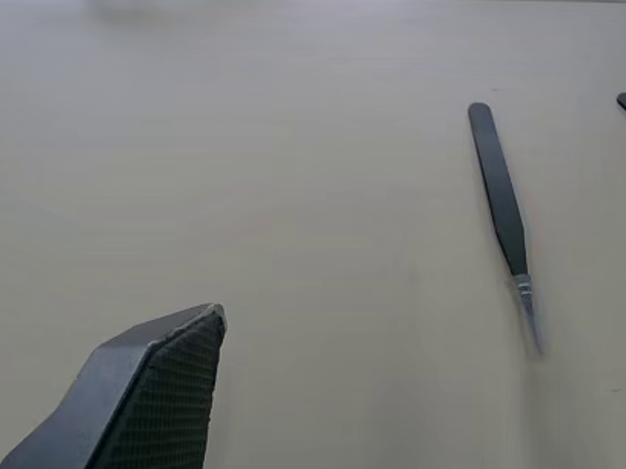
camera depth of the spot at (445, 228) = 7.1 inches
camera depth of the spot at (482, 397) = 5.6 inches
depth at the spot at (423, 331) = 6.2 inches
